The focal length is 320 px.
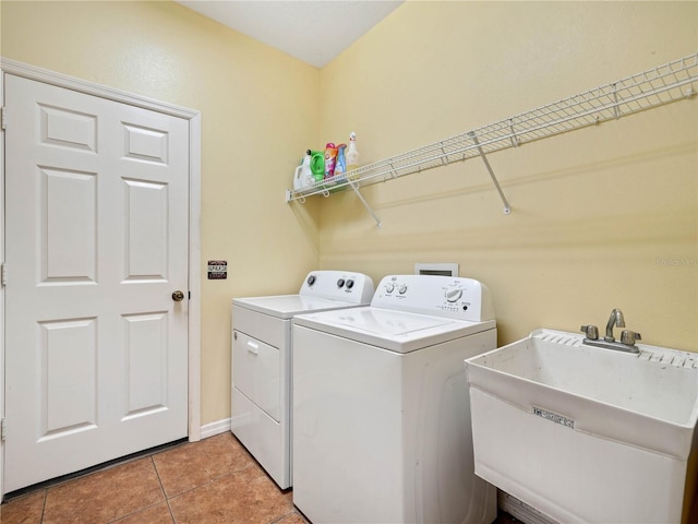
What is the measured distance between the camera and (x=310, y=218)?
2.52 meters

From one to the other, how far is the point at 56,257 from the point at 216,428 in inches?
52.2

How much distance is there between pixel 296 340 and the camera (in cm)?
143

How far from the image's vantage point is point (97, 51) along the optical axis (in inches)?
66.8

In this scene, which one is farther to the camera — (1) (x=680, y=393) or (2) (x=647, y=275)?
(2) (x=647, y=275)

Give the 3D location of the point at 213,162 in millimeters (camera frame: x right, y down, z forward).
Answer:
(-862, -634, 2053)

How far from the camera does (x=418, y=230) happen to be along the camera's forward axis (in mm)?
1818

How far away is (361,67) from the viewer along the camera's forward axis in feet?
7.18

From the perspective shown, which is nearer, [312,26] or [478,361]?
[478,361]

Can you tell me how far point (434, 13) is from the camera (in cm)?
175

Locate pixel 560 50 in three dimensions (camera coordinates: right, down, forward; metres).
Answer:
(0.85, -0.85, 1.30)

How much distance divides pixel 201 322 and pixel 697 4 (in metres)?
2.52

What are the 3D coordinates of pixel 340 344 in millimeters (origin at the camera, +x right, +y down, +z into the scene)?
(-30, 305, 1197)

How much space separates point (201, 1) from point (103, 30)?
57 centimetres

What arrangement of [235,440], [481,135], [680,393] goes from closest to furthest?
[680,393], [481,135], [235,440]

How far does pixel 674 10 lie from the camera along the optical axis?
104 centimetres

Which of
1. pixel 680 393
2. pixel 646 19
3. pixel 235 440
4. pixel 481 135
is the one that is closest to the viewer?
pixel 680 393

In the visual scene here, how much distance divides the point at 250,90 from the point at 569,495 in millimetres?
2551

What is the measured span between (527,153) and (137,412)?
239 cm

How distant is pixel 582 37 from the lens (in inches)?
48.7

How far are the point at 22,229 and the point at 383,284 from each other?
1760 mm

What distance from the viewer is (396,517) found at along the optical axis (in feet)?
3.32
